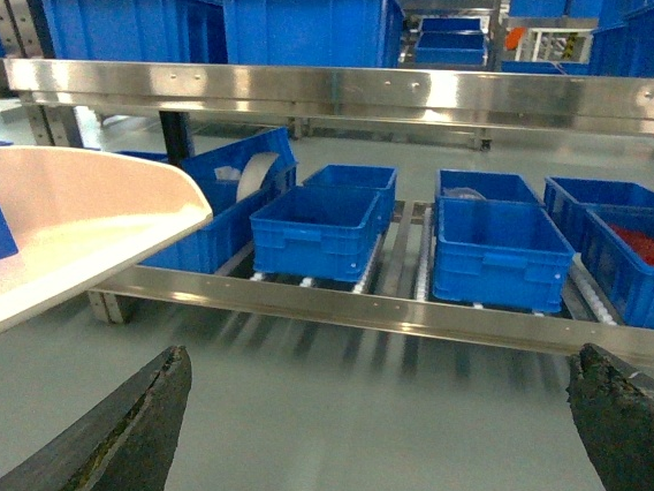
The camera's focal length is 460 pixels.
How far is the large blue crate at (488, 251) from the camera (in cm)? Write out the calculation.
Real span ≈ 31.8 cm
Edges: (436, 245), (570, 261)
Span in pixels = √((570 − 436)² + (261 − 245)²) = 135 px
Distance from the camera = focal length × real span / span in pixels = 460 × 31.8 / 135 = 108.4 cm
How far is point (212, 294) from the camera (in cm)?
127.1
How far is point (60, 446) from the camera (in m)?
0.070
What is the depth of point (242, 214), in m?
1.401
